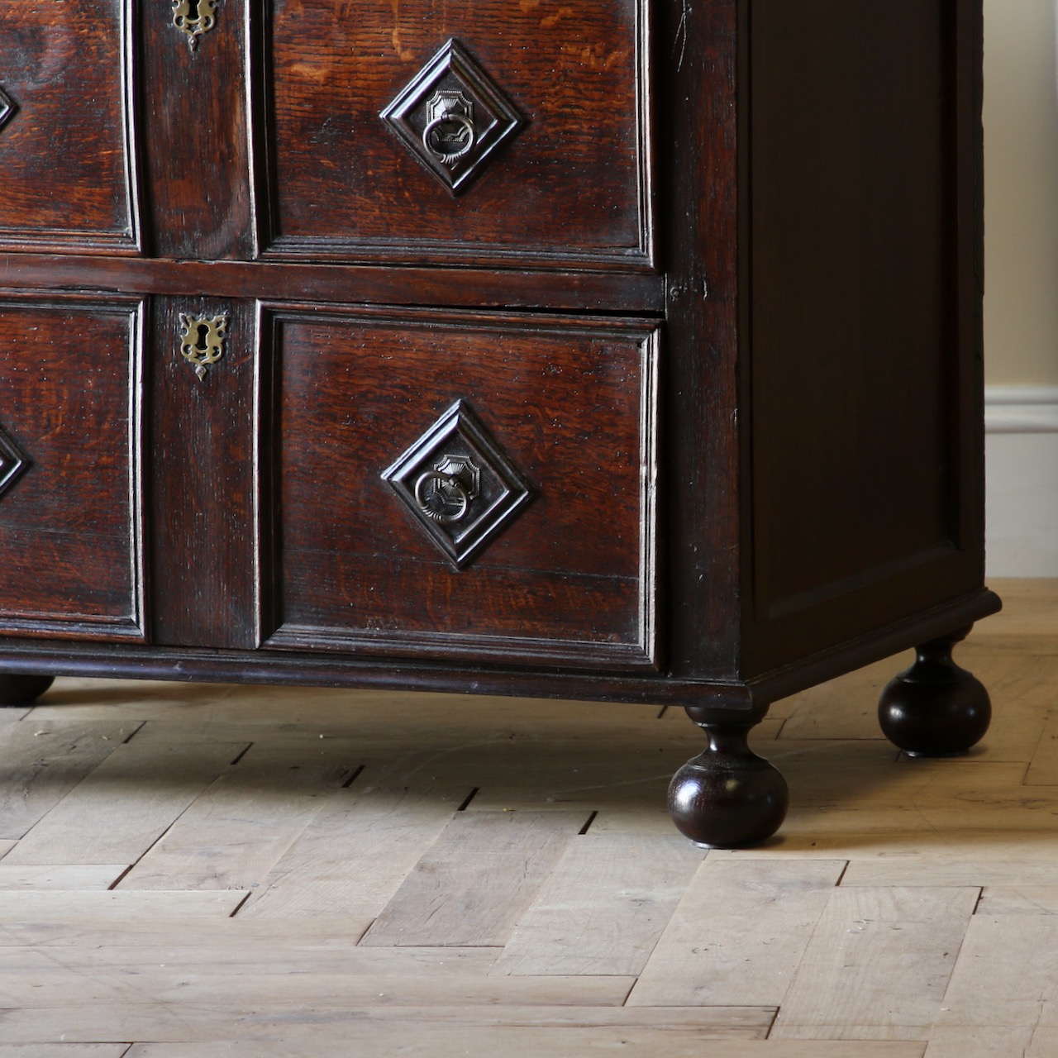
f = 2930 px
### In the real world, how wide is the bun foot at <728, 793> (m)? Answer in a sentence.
The real-world width of the bun foot at <728, 793> is close to 0.11 m.

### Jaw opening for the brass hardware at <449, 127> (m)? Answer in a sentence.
The estimated width of the brass hardware at <449, 127> is 0.04 m.

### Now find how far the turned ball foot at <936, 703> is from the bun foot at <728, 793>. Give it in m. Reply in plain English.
Straight-line distance, the bun foot at <728, 793> to the turned ball foot at <936, 703>: 0.35 m.

